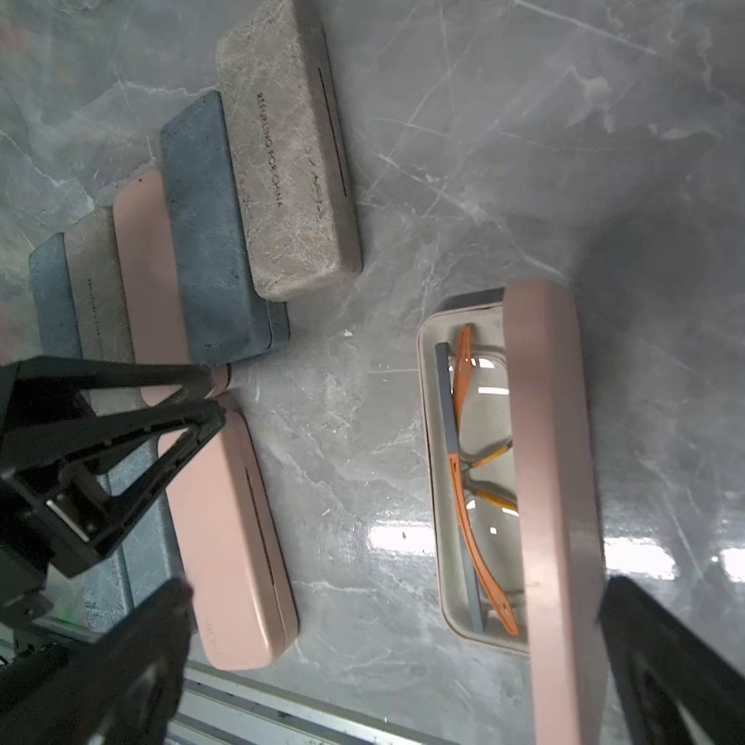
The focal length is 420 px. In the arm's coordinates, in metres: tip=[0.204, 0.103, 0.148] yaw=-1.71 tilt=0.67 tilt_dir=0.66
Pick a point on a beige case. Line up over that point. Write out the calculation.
Beige case: at (543, 549)
Spot straight below the gripper: (516, 468)
Offset right in the picture ≈ 0.025 m
Offset up in the picture ≈ -0.006 m
Picture right, in the arm's axes = (cos(yaw), sin(yaw)) = (cos(-1.71), sin(-1.71)) = (-0.139, -0.990)
Picture up, in the arm's axes = (-sin(yaw), cos(yaw)) = (0.990, -0.139)
Move = offset right × picture right + offset up × picture up = 0.025 × (-0.139, -0.990) + (-0.006) × (0.990, -0.139) = (-0.009, -0.024) m
Target = tip + move = (0.204, 0.103) + (-0.009, -0.024) = (0.195, 0.079) m
Length of the move = √((-0.009)² + (-0.024)²) = 0.026 m
Lined up already (within 0.02 m)? 0.026 ≥ 0.02, so no
